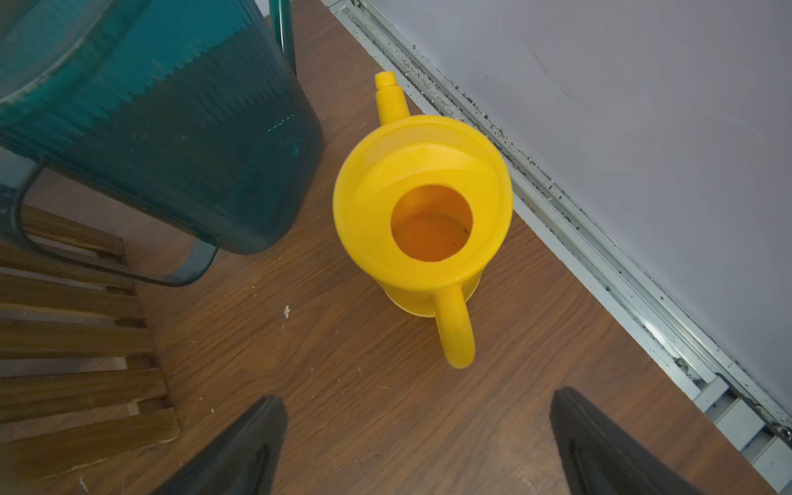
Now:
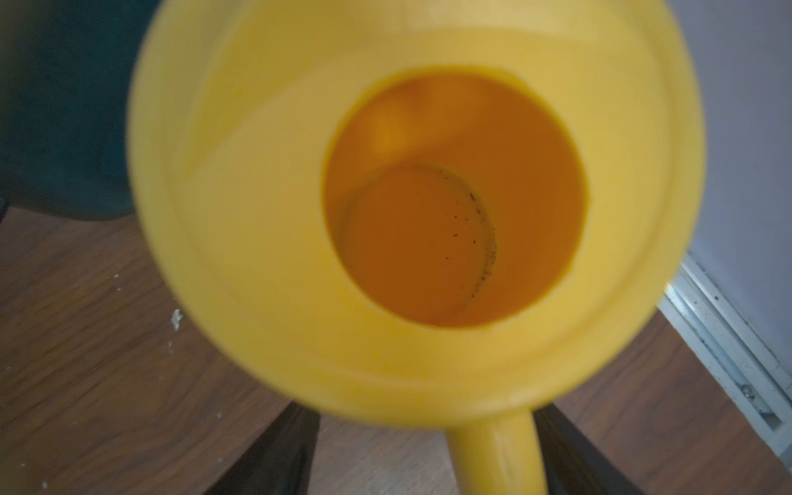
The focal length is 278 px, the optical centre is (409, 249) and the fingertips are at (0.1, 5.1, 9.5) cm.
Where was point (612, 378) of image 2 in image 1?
[565, 345]
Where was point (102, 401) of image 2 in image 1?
[244, 361]
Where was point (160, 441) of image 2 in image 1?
[277, 384]
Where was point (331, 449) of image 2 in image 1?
[379, 392]
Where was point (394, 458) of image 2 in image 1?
[425, 393]
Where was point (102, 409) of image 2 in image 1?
[245, 365]
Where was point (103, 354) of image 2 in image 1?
[245, 333]
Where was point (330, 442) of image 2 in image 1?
[379, 387]
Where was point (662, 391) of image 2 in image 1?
[601, 353]
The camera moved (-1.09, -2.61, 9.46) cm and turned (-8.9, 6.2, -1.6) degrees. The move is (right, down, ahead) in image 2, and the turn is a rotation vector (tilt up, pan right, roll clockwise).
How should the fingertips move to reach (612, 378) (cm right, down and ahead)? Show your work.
Same point in image 1: (565, 345)
Lens distortion: small
Corrected for the turn = (565, 345) rotated by (8.9, -6.2, 1.6) degrees = (521, 299)
Shift in x = 521 - 612 = -91 px
Pixels from centre = 521 - 409 = 112 px
Depth = (focal length × move right - pixels from centre × move ahead) / shift = (278 × (-1.09) - 112 × 9.46) / (-91) = (-303.02 - 1059.52) / (-91) = -1362.54 / (-91) = 15.0 cm
Right of the camera ≈ 11.0 cm
Down from the camera ≈ 6.5 cm
Offset = (right, down, depth) - fingertips = (11.0, 6.5, 15.0) - (0.1, 5.1, 9.5) = (10.9, 1.4, 5.5) cm
Would the fingertips close on that exact spot? no
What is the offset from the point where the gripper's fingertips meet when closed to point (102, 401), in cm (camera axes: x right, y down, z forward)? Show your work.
Same point in image 1: (244, 361)
Lens distortion: small
Corrected for the turn = (244, 361) rotated by (8.9, -6.2, 1.6) degrees = (207, 314)
Shift in x = 207 - 102 = 105 px
Pixels from centre = 207 - 409 = -202 px
Depth = (focal length × move right - pixels from centre × move ahead) / shift = (278 × (-1.09) - (-202) × 9.46) / 105 = (-303.02 - (-1910.92)) / 105 = 1607.9 / 105 = 15.3 cm
Right of the camera ≈ -17.0 cm
Down from the camera ≈ 7.9 cm
Offset = (right, down, depth) - fingertips = (-17.0, 7.9, 15.3) - (0.1, 5.1, 9.5) = (-17.1, 2.8, 5.8) cm
Would the fingertips close on that exact spot? no
